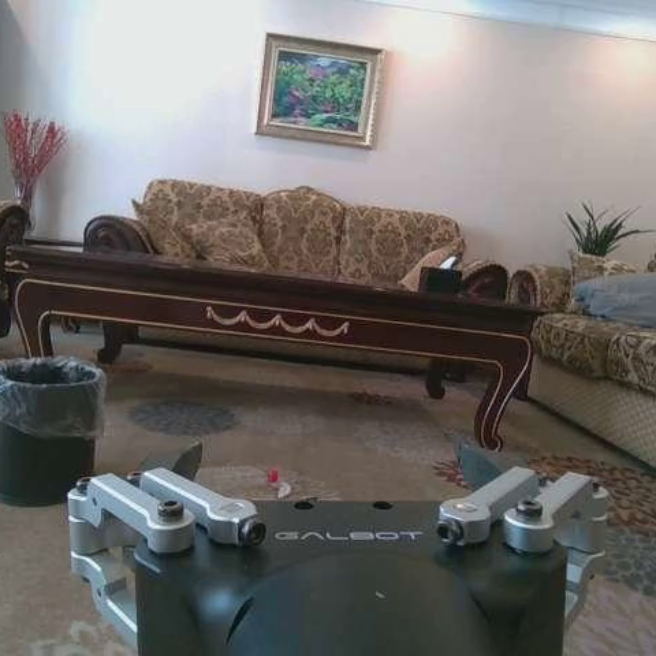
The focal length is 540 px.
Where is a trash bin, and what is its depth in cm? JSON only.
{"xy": [41, 402], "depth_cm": 105.5}
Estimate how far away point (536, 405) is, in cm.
254.5
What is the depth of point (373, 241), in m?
3.384
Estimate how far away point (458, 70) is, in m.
3.582
